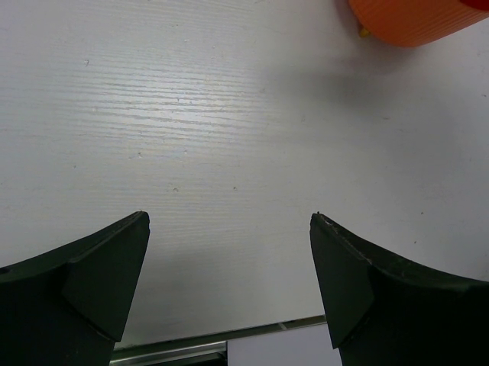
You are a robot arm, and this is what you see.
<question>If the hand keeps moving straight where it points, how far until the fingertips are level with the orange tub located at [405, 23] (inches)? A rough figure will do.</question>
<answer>8 inches</answer>
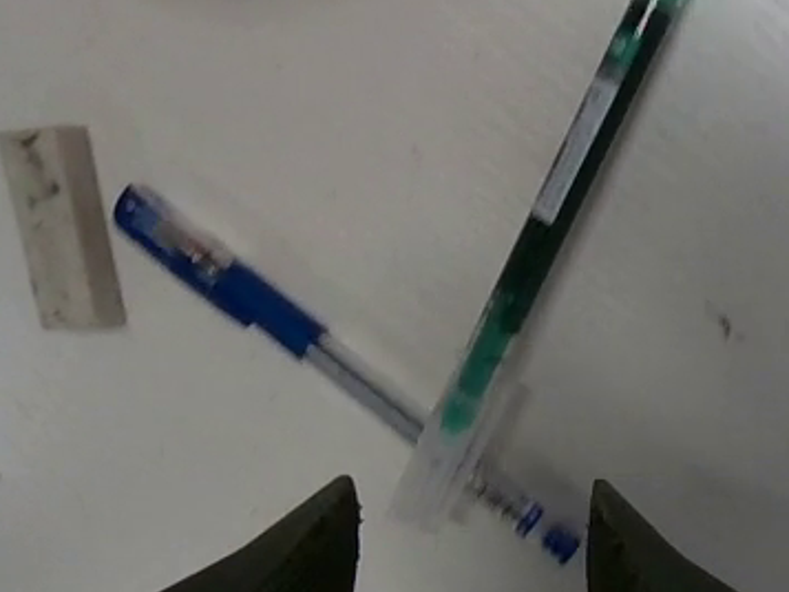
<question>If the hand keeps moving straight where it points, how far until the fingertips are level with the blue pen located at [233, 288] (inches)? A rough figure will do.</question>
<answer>3 inches</answer>
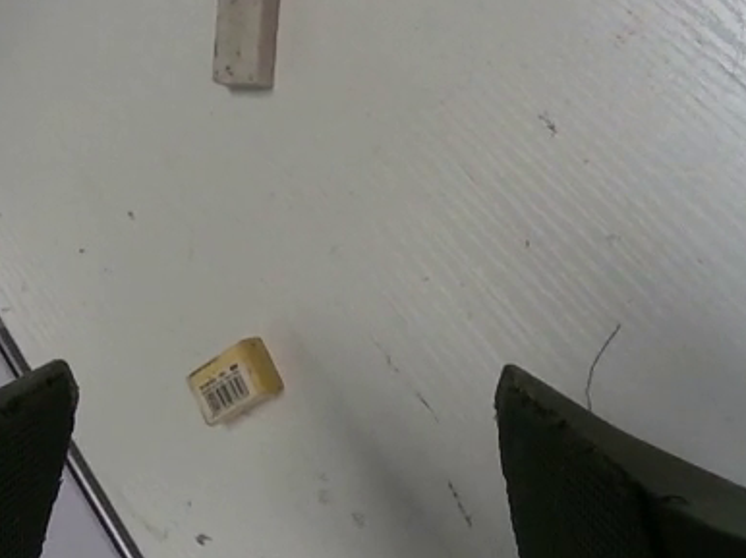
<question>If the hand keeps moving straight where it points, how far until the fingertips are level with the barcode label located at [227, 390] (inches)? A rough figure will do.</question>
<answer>3 inches</answer>
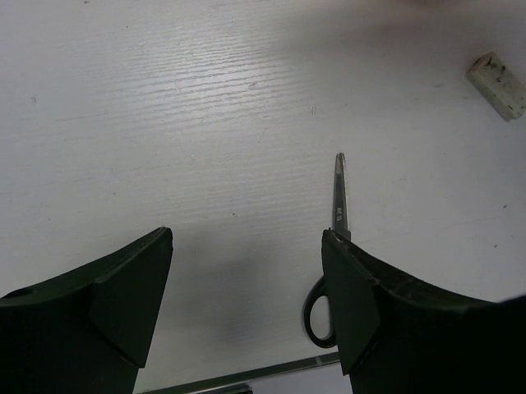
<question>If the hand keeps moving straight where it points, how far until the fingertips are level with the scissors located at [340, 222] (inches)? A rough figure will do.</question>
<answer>3 inches</answer>
